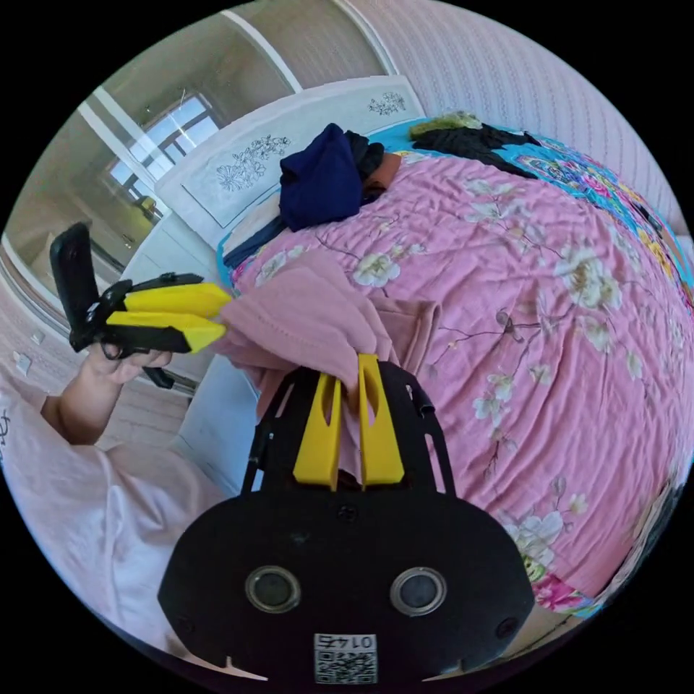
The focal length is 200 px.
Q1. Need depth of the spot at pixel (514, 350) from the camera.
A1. About 21 centimeters.

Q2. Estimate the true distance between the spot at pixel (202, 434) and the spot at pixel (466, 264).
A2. About 52 centimeters.

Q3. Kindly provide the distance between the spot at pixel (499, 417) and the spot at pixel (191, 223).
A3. About 128 centimeters.

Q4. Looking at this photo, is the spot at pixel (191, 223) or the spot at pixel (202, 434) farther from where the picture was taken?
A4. The spot at pixel (191, 223).

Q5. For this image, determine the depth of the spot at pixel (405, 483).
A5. About 6 centimeters.

